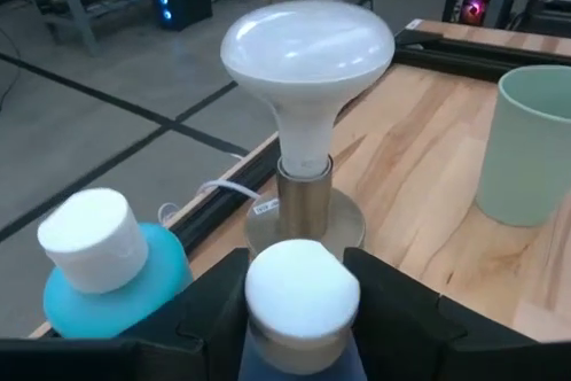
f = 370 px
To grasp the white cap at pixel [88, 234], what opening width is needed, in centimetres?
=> It's about 2.7 centimetres across.
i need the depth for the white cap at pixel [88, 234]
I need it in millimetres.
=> Its depth is about 108 millimetres.
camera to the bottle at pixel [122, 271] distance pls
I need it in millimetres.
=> Maybe 117 millimetres.
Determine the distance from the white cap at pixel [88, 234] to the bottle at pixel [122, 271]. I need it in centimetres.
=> Around 1.6 centimetres, point to point.
